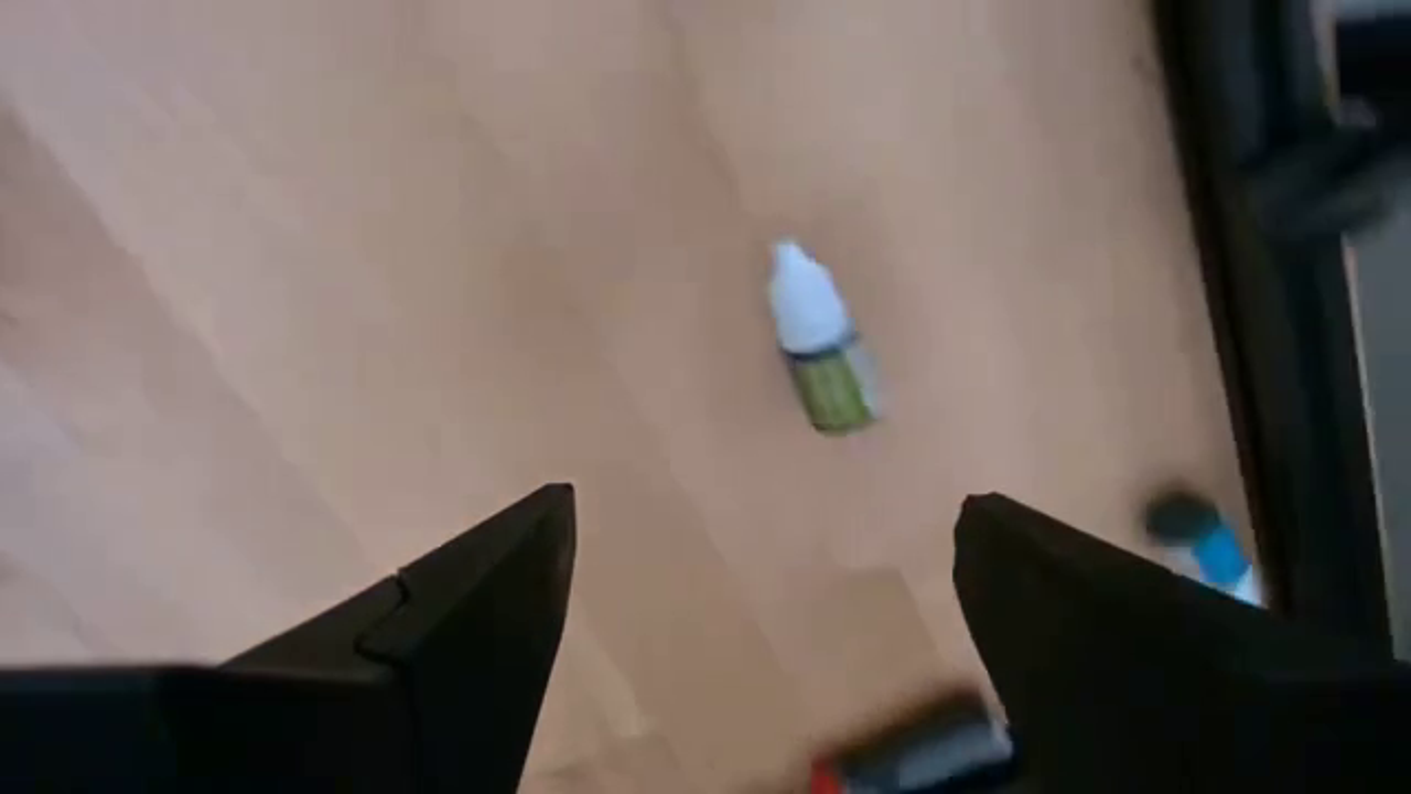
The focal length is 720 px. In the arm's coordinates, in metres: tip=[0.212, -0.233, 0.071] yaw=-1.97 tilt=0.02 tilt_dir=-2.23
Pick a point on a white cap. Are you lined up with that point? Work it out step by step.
White cap: at (810, 320)
Spot straight below the gripper: (736, 348)
Error right in the image ≈ 0.017 m
Error up in the image ≈ 0.011 m
Image right, in the arm's axes = (cos(yaw), sin(yaw)) = (cos(-1.97), sin(-1.97)) = (-0.389, -0.921)
Image up, in the arm's axes = (-sin(yaw), cos(yaw)) = (0.921, -0.389)
Move = error right × image right + error up × image up = 0.017 × (-0.389, -0.921) + 0.011 × (0.921, -0.389) = (0.004, -0.020) m
New position = tip + move = (0.212, -0.233) + (0.004, -0.020) = (0.216, -0.253) m
Length of the move = √(0.004² + (-0.020)²) = 0.02040 m
Lined up (within 0.02 m)? 0.02040 ≥ 0.02, so no
